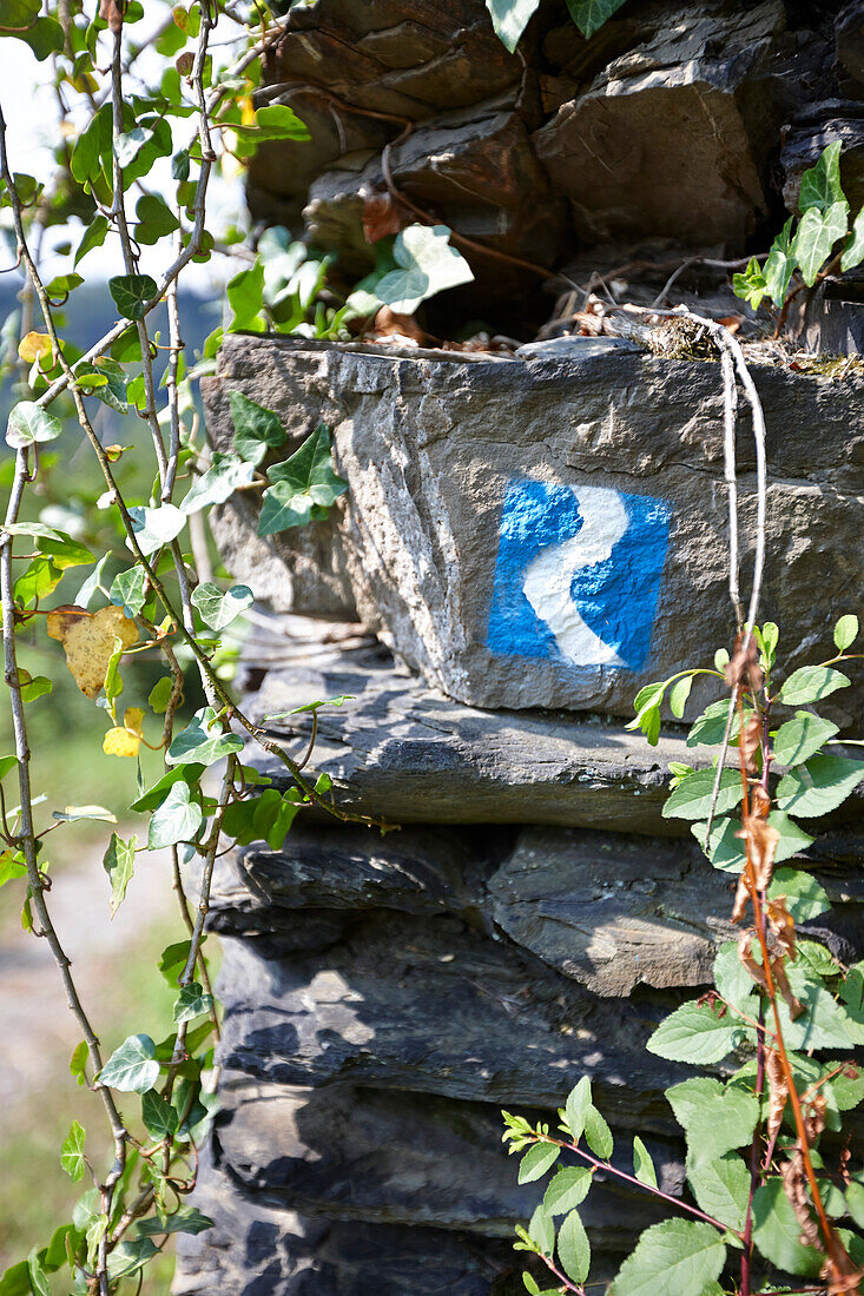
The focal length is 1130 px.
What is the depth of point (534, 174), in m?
0.717
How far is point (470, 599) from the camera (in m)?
0.643
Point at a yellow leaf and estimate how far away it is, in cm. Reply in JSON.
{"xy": [90, 640], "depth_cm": 58.8}
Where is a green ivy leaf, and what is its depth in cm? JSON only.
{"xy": [422, 269], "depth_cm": 67.7}
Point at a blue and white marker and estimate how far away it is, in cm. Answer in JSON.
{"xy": [578, 574], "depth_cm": 62.0}
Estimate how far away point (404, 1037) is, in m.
0.639
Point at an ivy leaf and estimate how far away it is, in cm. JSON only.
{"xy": [301, 484], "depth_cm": 63.3}
